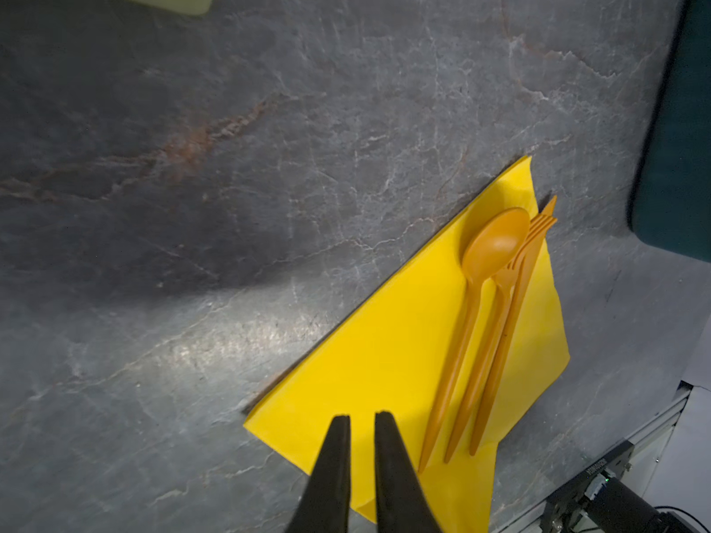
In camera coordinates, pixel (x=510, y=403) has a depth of 25.2cm.
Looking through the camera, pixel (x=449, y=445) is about 22.7cm away.
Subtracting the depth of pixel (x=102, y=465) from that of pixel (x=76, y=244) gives -2.4cm.
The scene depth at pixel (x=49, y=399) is 10.6cm.
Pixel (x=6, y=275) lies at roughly 9.2cm from the camera.
